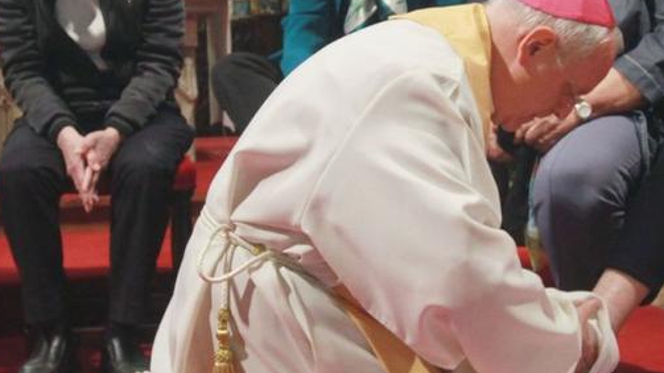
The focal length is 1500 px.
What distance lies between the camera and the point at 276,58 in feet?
17.9

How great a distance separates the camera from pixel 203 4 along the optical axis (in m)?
6.80

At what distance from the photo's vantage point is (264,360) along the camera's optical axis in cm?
280

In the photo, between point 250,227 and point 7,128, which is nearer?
point 250,227

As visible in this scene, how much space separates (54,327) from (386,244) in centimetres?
247

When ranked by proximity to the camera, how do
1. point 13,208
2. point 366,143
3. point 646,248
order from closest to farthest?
point 366,143, point 646,248, point 13,208

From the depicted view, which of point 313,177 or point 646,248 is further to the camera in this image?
point 646,248

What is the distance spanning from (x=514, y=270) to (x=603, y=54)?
1.68 feet

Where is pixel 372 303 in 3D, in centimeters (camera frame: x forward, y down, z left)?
(260, 20, -7)

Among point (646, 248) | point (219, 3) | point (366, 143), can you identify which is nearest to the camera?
point (366, 143)

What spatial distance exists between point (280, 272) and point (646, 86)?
1.69 meters

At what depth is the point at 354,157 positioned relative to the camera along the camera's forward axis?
2.52 meters

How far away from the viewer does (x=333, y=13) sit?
5026 mm

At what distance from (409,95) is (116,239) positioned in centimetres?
235

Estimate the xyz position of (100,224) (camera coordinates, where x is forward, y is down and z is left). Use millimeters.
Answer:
(6740, 170, 1025)

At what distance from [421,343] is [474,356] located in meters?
0.10

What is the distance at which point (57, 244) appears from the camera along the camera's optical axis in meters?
4.77

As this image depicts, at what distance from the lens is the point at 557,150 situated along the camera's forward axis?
13.2 ft

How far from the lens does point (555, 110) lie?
2887mm

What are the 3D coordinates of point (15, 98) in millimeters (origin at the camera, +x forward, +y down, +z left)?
(5039, -294, 1048)

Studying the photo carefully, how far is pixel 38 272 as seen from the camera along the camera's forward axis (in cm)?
474

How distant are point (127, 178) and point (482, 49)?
7.15 feet

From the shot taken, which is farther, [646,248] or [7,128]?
[7,128]
